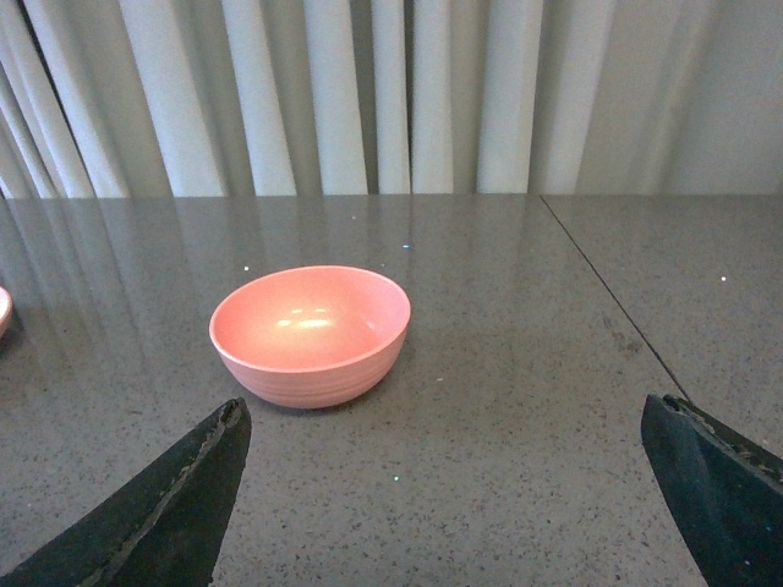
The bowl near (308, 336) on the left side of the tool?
Yes.
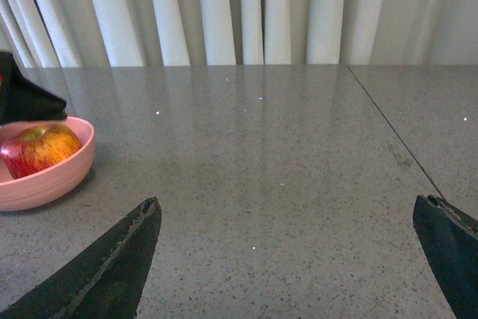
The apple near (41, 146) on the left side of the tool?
Yes.
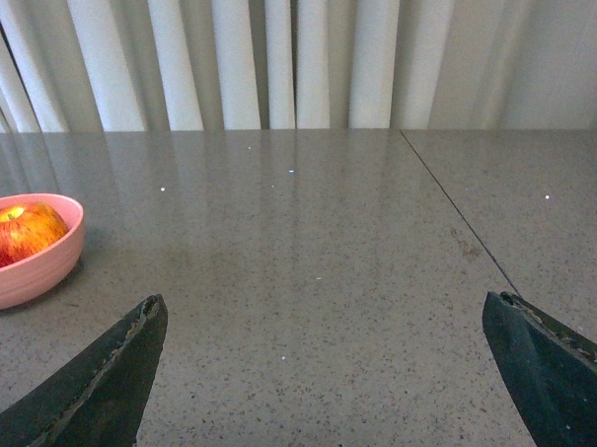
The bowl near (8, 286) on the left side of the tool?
Yes.
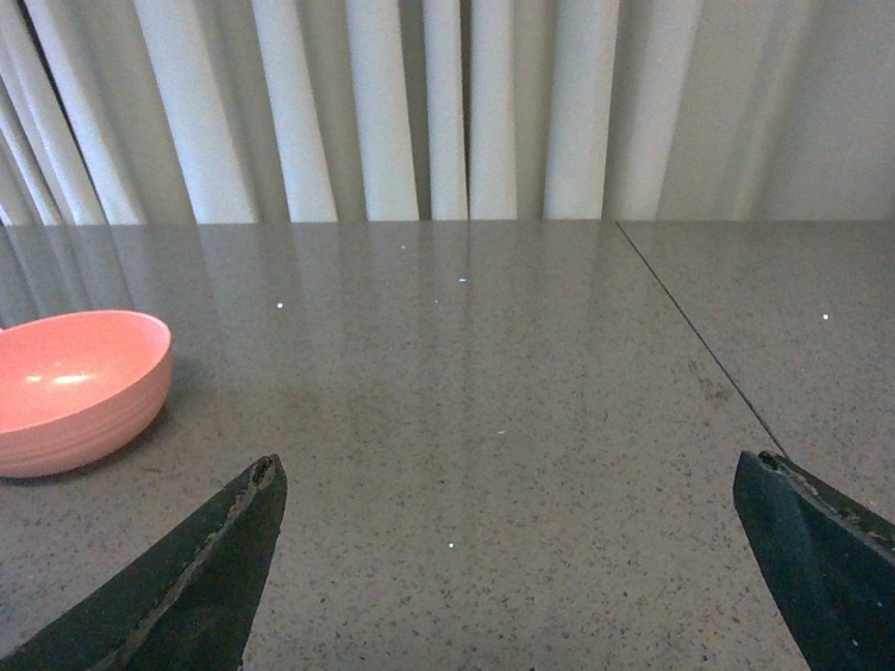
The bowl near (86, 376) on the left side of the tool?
Yes.
